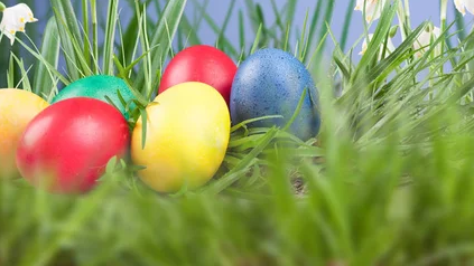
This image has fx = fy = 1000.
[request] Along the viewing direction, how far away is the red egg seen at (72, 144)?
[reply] It's 44.8 cm away.
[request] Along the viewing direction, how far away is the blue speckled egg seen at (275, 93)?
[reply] It's 51.9 cm away.
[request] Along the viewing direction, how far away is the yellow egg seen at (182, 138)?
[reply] It's 46.6 cm away.
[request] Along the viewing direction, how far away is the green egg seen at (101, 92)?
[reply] It's 51.5 cm away.
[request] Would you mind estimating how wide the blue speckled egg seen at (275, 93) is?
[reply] 4.2 cm or so.
